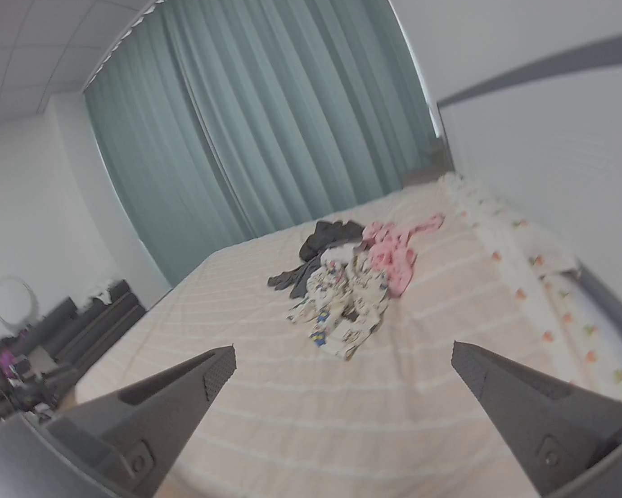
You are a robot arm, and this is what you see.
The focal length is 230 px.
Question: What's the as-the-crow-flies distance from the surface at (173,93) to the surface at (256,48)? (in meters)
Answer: I'd say 0.893 m.

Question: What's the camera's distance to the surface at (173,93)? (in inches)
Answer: About 66.0 in from the camera.

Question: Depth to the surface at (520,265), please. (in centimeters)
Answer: 36.3 cm from the camera.

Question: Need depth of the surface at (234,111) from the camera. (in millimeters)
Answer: 1638 mm.

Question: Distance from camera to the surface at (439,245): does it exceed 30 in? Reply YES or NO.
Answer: NO

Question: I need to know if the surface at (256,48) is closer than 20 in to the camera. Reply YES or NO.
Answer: NO

